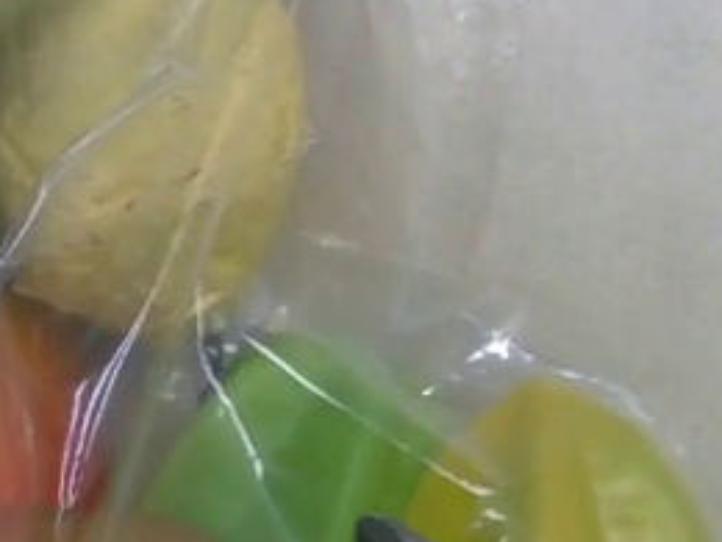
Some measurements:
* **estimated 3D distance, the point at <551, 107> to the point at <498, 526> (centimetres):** 9.3
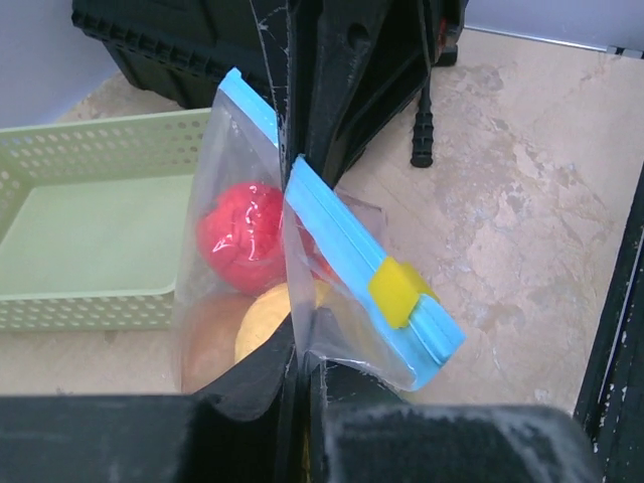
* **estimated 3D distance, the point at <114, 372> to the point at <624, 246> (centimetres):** 45.8
